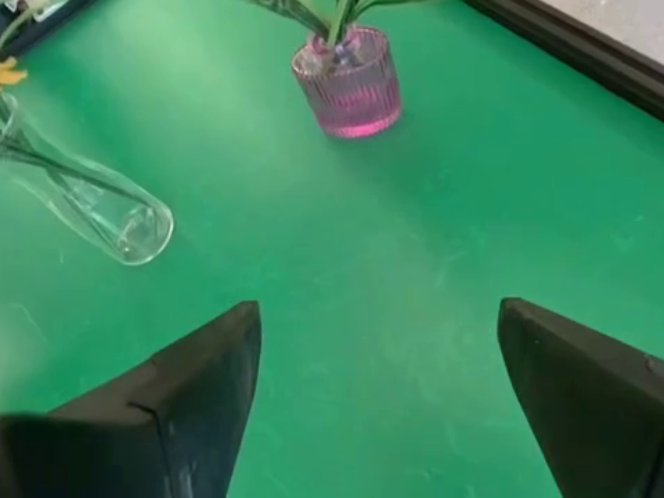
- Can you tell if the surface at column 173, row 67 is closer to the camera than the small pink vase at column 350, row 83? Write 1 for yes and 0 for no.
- 0
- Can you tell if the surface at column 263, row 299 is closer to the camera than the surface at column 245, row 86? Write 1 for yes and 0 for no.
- 1
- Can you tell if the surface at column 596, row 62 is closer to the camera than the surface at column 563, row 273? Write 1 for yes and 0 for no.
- 0
